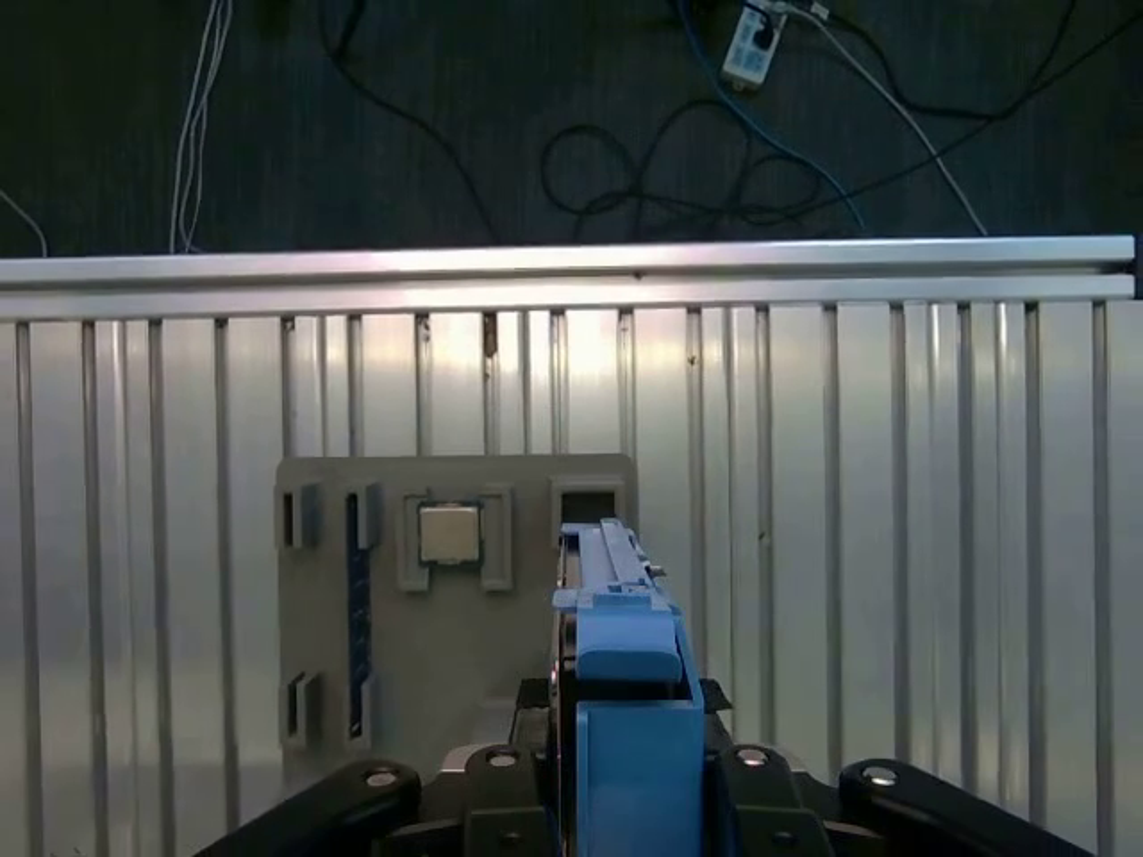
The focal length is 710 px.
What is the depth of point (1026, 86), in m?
1.25
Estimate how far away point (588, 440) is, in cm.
41.6
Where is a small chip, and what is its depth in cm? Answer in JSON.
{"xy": [449, 532], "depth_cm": 39.5}
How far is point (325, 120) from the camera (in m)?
1.25
